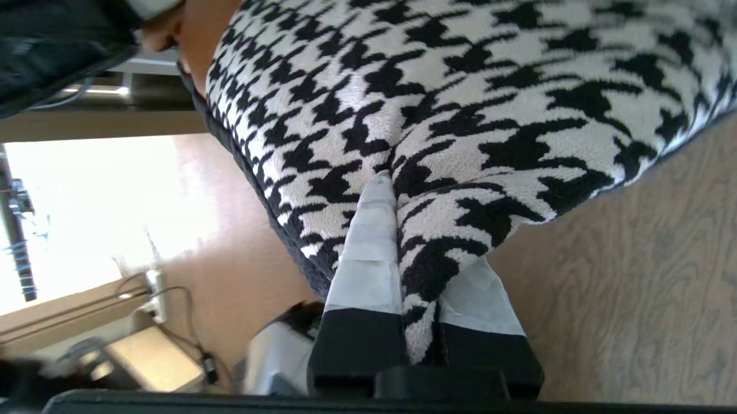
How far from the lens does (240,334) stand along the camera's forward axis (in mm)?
1166

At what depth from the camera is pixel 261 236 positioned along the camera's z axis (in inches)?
37.46

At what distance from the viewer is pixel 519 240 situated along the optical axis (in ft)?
1.674
